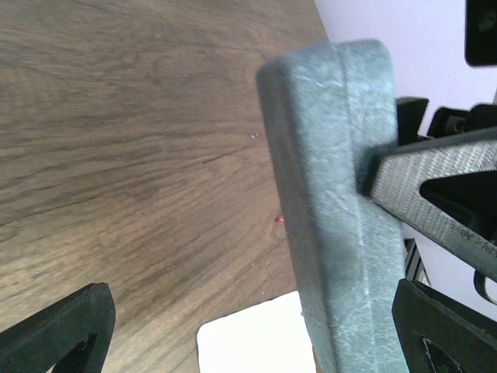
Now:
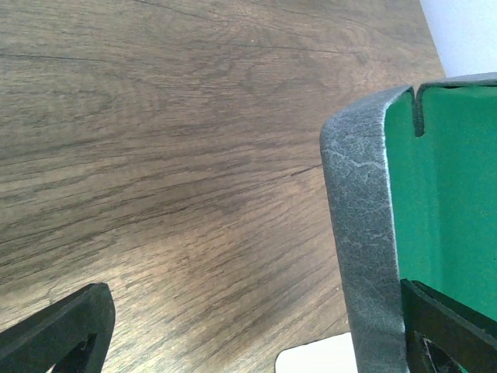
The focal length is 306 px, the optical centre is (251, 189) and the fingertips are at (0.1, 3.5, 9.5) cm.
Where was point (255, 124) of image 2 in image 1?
[164, 115]
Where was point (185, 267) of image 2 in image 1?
[99, 254]
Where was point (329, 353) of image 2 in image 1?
[250, 323]
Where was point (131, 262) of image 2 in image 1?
[37, 253]
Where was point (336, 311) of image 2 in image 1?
[252, 284]
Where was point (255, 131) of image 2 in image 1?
[164, 122]
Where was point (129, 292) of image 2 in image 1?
[37, 283]
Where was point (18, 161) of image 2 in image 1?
out of view
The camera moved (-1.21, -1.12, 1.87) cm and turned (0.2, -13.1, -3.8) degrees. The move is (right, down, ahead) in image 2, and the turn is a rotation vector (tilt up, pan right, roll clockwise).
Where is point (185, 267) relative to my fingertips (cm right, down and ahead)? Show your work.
Match in image 1: (99, 254)
Lens distortion: small
Without the rotation = (99, 254) rotated by (-0.2, 13.1, 3.8) degrees = (175, 243)
Shift in y = 243 - 267 = -24 px
Pixels from centre = 243 - 189 = 54 px
Depth = (focal length · move down - pixels from centre · move ahead) / shift = (306 · (-1.12) - 54 · 1.87) / (-24) = (-342.72 - 100.98) / (-24) = -443.7 / (-24) = 18.5 cm
Right of the camera = (x - centre x) · depth / focal length = (185 - 251) · 18.5 / 306 = -4.0 cm
Down from the camera = (y - centre y) · depth / focal length = (267 - 189) · 18.5 / 306 = 4.7 cm
From the fingertips = (right, down, depth) - fingertips = (-4.0, 4.7, 18.5) - (0.1, 3.5, 9.5) = (-4.1, 1.2, 9.0) cm
Between the fingers? no
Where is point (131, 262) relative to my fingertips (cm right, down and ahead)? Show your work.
Match in image 1: (37, 253)
Lens distortion: small
Without the rotation = (37, 253) rotated by (-0.2, 13.1, 3.8) degrees = (125, 236)
Shift in y = 236 - 262 = -26 px
Pixels from centre = 236 - 189 = 47 px
Depth = (focal length · move down - pixels from centre · move ahead) / shift = (306 · (-1.12) - 47 · 1.87) / (-26) = (-342.72 - 87.89) / (-26) = -430.61 / (-26) = 16.6 cm
Right of the camera = (x - centre x) · depth / focal length = (131 - 251) · 16.6 / 306 = -6.5 cm
Down from the camera = (y - centre y) · depth / focal length = (262 - 189) · 16.6 / 306 = 4.0 cm
From the fingertips = (right, down, depth) - fingertips = (-6.5, 4.0, 16.6) - (0.1, 3.5, 9.5) = (-6.6, 0.5, 7.1) cm
Between the fingers? no
